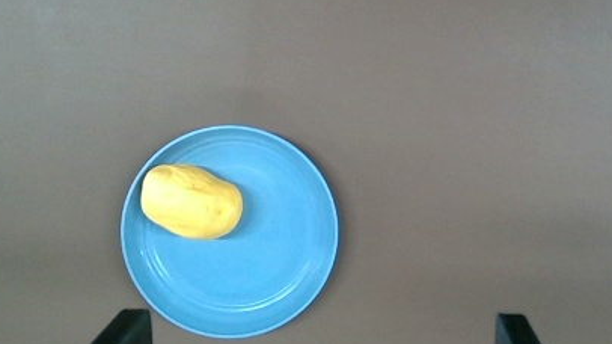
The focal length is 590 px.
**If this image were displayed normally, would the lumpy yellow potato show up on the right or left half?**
left

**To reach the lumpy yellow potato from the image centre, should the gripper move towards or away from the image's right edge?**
away from

